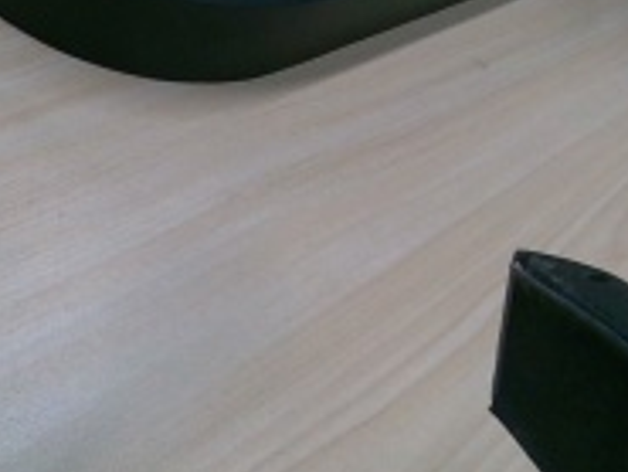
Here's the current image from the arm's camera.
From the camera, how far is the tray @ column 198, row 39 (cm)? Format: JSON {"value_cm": 19.8}
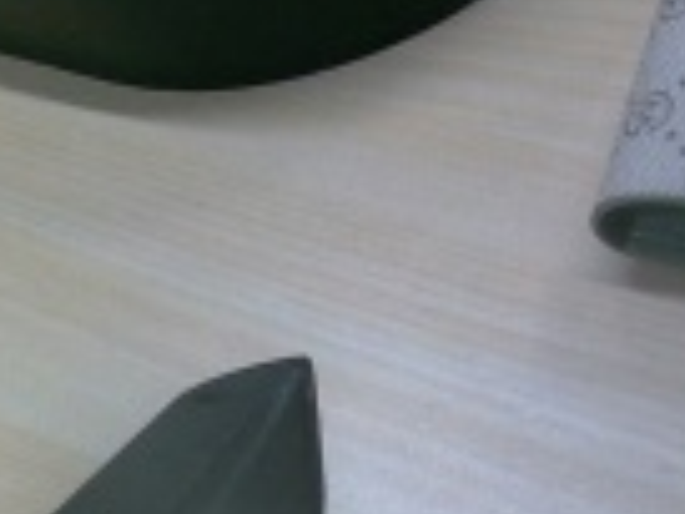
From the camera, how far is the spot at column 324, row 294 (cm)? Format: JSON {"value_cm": 19.0}
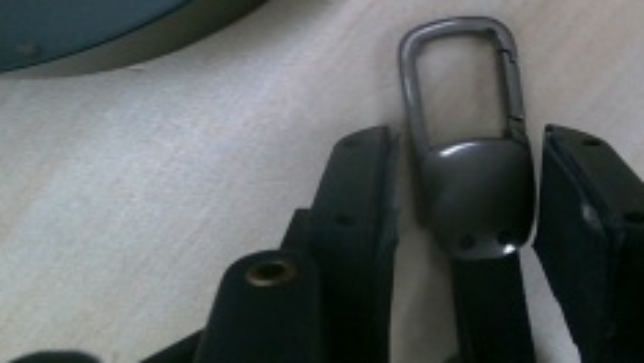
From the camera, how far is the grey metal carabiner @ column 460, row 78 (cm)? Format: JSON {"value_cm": 10.9}
